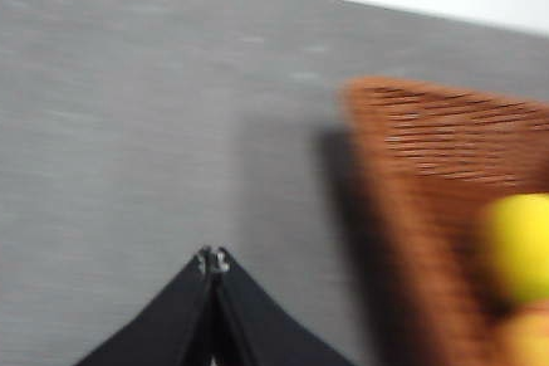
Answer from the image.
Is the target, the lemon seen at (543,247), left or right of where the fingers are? Right.
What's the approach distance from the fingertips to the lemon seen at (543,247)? 121 mm.
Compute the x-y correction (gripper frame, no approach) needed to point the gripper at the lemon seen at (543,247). Right by 154 mm and down by 64 mm.
